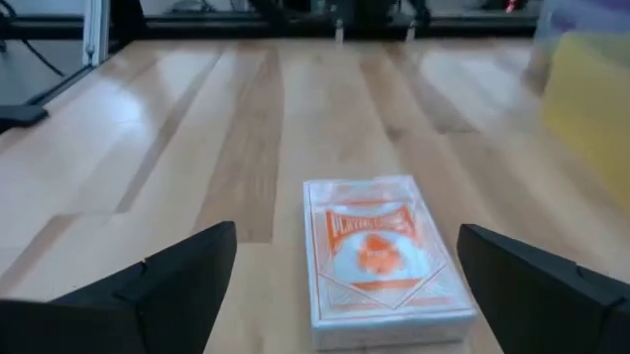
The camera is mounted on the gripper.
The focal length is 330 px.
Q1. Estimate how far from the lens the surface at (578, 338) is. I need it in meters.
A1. 0.063 m

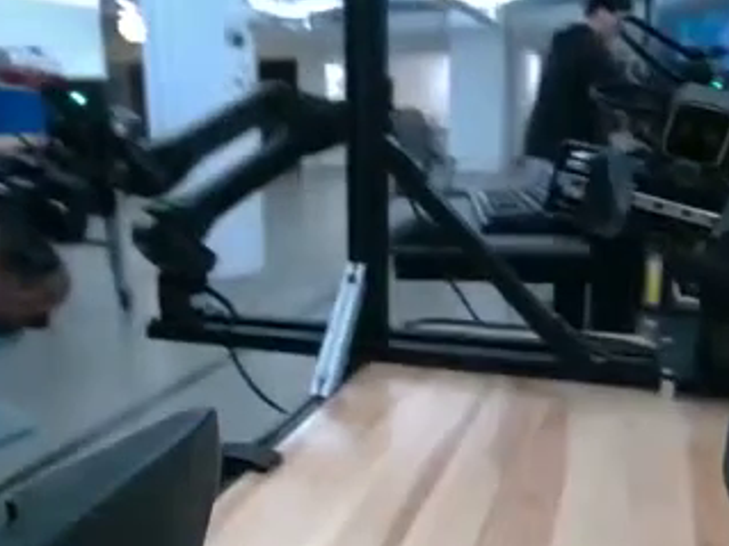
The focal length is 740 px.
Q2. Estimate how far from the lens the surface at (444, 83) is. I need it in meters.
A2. 4.885 m

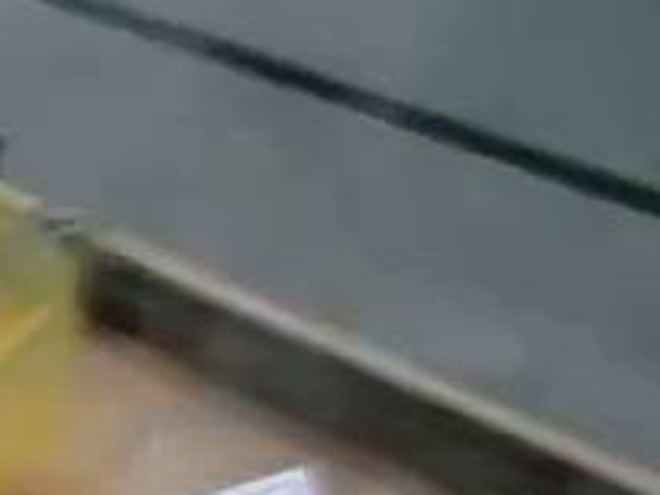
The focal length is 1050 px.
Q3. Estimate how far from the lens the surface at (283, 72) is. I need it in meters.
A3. 2.131 m

